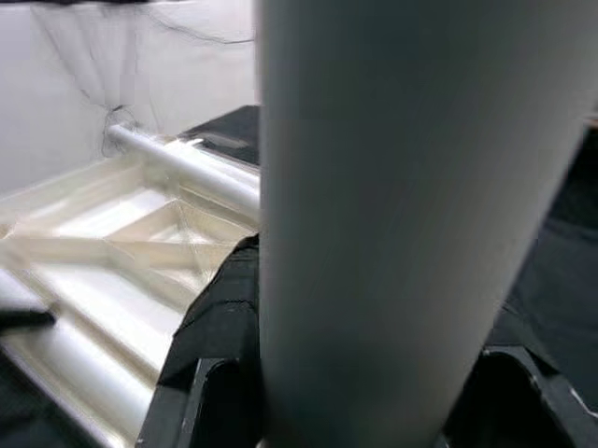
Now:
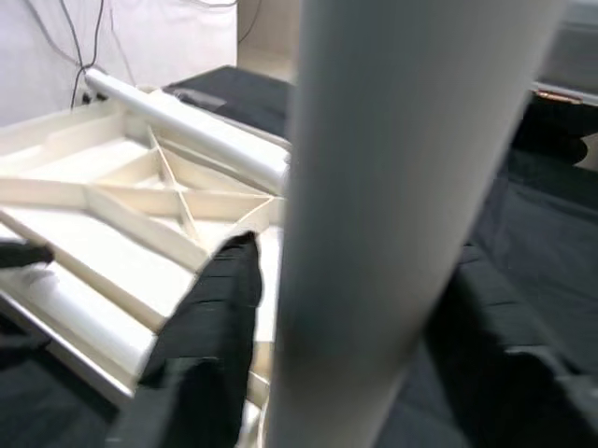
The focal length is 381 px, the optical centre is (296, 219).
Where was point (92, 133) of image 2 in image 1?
[113, 185]
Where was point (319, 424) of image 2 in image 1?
out of view
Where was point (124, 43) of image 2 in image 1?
[149, 90]
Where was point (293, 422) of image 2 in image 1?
out of view
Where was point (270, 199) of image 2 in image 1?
hidden
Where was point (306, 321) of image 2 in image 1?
on the gripper
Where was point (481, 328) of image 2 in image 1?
on the gripper
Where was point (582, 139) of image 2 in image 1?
out of view
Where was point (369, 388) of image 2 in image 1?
on the gripper
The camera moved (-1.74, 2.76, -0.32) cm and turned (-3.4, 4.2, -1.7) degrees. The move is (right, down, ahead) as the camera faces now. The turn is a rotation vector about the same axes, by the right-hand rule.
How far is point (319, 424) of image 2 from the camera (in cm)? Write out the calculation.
Same point in image 1: out of view, so can't triangulate
Depth ≈ 8.9 cm
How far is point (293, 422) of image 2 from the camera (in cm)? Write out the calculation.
Same point in image 1: out of view, so can't triangulate
Depth ≈ 9.2 cm
